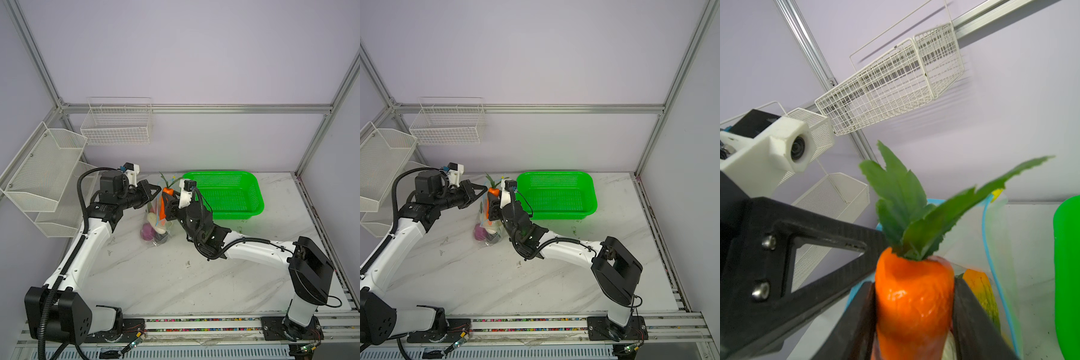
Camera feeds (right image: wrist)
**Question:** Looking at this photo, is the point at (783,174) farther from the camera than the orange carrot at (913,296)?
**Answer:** Yes.

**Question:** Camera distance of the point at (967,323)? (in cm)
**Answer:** ~7.0 cm.

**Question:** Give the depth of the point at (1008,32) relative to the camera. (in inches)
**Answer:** ~13.1 in.

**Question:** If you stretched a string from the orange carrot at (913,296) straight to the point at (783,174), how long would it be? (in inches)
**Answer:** ~5.5 in.

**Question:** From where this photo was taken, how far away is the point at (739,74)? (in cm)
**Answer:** ~45.7 cm.

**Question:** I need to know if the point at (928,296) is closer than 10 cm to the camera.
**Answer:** Yes.

